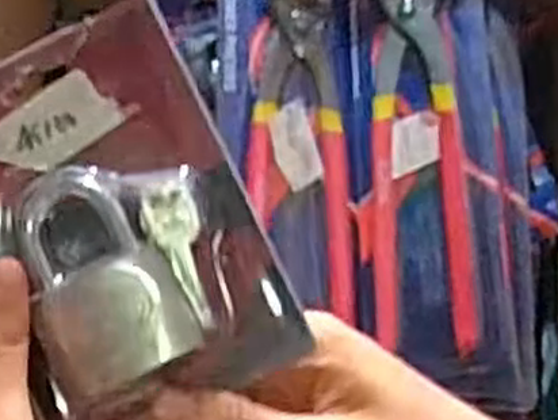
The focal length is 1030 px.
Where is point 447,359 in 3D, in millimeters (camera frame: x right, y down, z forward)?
(83, 74, 507)

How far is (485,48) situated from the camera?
1.874 feet

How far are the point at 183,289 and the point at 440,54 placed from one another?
25.7 centimetres

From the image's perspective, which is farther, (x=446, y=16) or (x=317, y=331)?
(x=446, y=16)

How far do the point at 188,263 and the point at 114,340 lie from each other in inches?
1.43

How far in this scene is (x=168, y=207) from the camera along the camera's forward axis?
13.69 inches

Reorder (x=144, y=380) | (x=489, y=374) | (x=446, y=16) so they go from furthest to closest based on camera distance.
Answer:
1. (x=446, y=16)
2. (x=489, y=374)
3. (x=144, y=380)

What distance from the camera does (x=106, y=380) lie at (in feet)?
1.134

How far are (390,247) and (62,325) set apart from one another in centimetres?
22.2

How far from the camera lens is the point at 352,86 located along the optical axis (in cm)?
56.8

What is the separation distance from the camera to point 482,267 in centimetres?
51.0

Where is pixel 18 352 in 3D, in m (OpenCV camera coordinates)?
(-0.086, 0.047, 0.337)

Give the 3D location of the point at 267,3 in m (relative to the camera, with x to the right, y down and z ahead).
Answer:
(-0.006, -0.112, 0.556)

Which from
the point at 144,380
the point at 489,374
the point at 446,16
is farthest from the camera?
the point at 446,16

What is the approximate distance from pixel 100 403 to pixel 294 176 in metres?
0.205

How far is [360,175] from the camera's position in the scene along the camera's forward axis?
1.793ft

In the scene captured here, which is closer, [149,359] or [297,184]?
[149,359]

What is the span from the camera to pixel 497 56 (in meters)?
0.580

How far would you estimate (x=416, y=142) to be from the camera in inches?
21.19

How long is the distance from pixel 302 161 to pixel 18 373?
22.9cm

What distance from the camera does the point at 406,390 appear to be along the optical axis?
348 mm

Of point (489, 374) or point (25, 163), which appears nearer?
point (25, 163)
